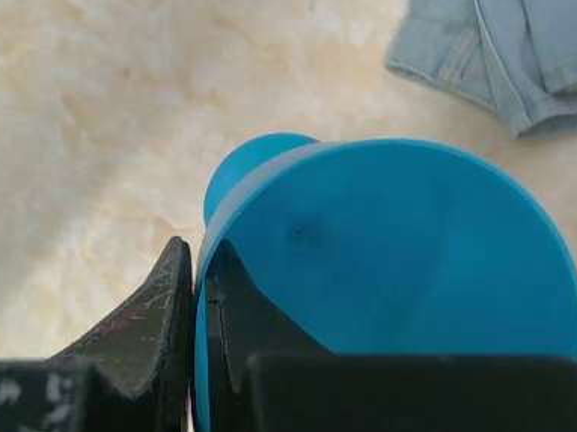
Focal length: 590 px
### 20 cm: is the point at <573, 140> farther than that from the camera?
Yes.

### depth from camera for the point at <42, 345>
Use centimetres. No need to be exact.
43

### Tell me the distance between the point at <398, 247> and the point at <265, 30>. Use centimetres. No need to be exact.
31

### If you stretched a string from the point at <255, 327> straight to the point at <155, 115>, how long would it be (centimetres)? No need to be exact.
37

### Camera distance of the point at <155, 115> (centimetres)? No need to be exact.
43

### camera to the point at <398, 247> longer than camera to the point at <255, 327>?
Yes.

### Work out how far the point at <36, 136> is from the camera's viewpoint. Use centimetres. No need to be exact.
44

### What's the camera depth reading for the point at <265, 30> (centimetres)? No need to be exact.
43

